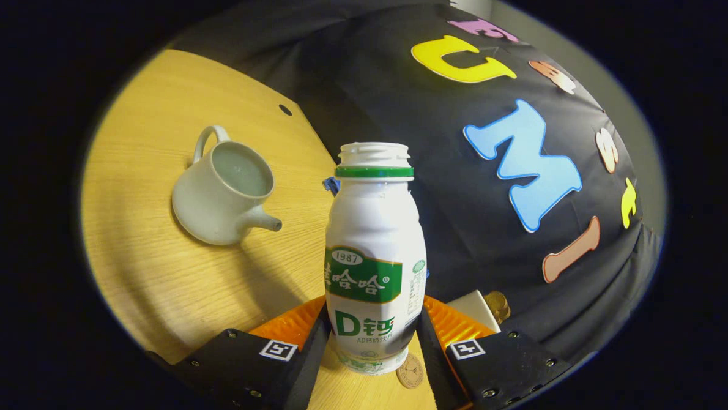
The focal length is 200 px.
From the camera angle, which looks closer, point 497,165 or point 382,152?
point 382,152

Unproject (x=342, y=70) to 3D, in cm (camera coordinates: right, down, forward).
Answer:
(-7.7, -52.0, 51.1)

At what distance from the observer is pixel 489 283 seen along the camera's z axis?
432 millimetres

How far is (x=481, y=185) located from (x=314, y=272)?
0.439 meters

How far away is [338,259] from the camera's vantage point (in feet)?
0.285

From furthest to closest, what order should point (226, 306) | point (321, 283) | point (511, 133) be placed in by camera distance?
point (511, 133) → point (321, 283) → point (226, 306)

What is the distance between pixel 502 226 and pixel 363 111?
530mm

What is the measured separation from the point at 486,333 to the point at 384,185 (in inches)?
4.17

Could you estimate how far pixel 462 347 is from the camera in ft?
0.185

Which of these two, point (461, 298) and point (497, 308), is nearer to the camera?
point (497, 308)

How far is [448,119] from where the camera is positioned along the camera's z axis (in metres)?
0.443

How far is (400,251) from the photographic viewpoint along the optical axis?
3.31 inches

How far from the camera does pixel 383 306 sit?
0.084 meters

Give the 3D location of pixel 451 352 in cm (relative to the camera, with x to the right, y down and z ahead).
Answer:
(3.8, 7.4, 5.6)

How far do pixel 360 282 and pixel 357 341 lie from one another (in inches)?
2.20

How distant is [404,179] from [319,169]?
410 mm

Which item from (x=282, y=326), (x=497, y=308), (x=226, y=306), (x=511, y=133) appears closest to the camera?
(x=282, y=326)

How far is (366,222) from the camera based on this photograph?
0.083 m

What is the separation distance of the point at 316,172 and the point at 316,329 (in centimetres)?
40.1

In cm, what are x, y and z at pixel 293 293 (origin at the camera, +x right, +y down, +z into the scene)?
(-7.9, 10.9, 18.6)

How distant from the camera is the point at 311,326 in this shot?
90 mm

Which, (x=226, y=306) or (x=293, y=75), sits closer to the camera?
(x=226, y=306)

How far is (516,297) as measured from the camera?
40.5 cm
